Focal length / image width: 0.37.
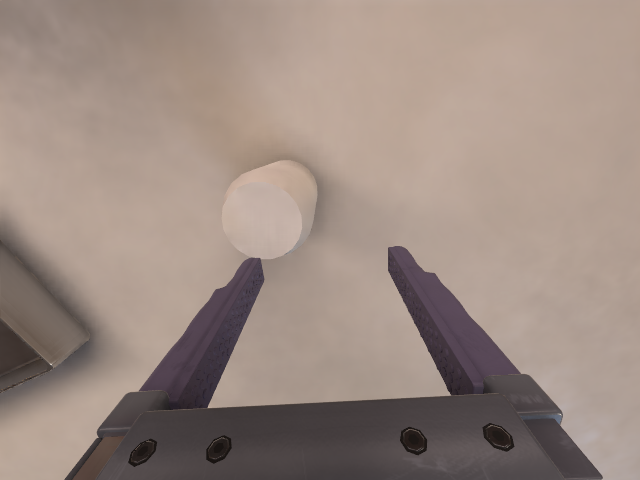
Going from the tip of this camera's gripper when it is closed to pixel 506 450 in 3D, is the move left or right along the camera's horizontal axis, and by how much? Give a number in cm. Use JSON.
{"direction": "right", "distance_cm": 2.9}

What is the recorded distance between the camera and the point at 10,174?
0.300m

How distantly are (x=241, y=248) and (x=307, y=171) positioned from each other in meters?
0.125

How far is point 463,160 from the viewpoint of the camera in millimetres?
285

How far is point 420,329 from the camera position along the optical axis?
110 millimetres

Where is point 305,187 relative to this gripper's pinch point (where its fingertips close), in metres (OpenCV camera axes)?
(-0.014, -0.056, 0.032)

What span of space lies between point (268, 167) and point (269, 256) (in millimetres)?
67

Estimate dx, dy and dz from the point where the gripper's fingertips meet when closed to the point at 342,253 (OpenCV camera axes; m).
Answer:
(0.025, 0.002, 0.159)

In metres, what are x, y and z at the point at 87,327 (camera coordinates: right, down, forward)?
(-0.337, 0.127, 0.374)

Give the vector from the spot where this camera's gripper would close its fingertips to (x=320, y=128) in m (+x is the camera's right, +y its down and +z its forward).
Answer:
(-0.002, -0.135, 0.109)

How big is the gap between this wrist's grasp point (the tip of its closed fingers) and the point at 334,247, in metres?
0.157

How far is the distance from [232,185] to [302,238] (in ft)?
0.205

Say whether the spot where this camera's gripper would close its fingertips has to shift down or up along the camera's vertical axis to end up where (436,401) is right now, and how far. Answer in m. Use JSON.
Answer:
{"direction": "down", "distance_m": 0.019}

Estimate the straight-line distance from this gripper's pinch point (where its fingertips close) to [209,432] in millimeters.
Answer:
120

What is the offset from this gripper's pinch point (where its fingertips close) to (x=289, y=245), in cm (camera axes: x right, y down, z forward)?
(-2.5, -1.2, 1.7)

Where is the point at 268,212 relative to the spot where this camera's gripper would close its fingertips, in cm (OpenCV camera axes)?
(-3.8, -3.4, 0.9)

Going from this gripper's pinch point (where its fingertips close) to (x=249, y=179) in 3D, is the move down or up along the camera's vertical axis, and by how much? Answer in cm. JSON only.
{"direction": "up", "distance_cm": 5.6}

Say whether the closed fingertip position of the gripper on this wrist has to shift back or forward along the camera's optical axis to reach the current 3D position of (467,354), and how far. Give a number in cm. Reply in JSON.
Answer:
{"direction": "back", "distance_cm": 9.0}

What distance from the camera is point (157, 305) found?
359 mm

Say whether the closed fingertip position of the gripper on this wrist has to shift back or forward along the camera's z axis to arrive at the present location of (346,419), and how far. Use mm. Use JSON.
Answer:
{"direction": "back", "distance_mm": 115}
